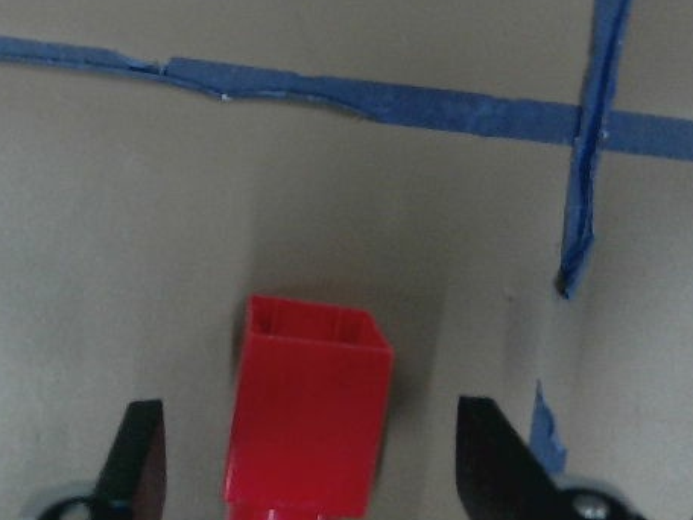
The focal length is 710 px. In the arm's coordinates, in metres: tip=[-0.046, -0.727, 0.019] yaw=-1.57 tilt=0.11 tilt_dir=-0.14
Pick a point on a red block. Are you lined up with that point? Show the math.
Red block: pixel (310, 423)
Spot straight below the gripper: (308, 432)
Error right in the picture ≈ 0.000 m
Error up in the picture ≈ 0.006 m
Picture right, in the arm's axes = (cos(yaw), sin(yaw)) = (cos(-1.57), sin(-1.57)) = (0.001, -1.000)
Picture up, in the arm's axes = (-sin(yaw), cos(yaw)) = (1.000, 0.001)
Move = error right × picture right + error up × picture up = 0.000 × (0.001, -1.000) + 0.006 × (1.000, 0.001) = (0.006, 0.000) m
Target = tip + move = (-0.046, -0.727) + (0.006, 0.000) = (-0.040, -0.727) m
Length of the move = √(0.006² + 0.000²) = 0.006 m
Lined up (within 0.02 m)? 0.006 < 0.02, so yes
